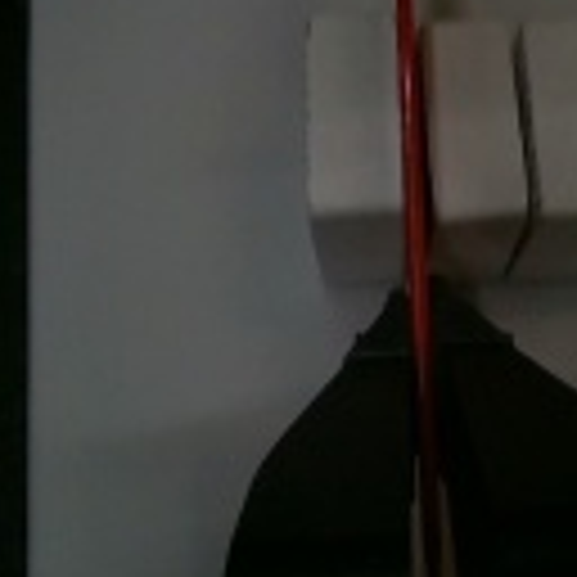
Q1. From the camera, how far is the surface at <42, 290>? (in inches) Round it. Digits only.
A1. 7

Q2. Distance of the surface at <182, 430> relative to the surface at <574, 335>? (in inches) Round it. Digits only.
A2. 4

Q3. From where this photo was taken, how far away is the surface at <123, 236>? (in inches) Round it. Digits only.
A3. 7

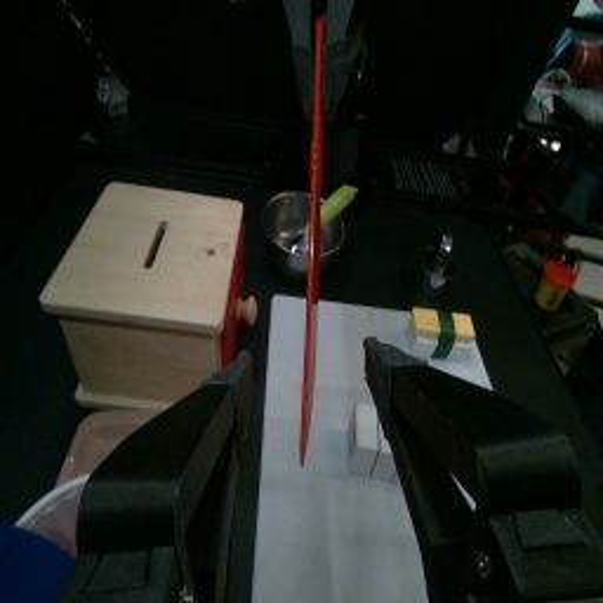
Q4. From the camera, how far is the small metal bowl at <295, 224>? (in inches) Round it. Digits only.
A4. 22

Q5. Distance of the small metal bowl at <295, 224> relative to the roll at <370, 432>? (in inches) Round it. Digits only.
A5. 11

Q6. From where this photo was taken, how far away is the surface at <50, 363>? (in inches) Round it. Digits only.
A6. 15

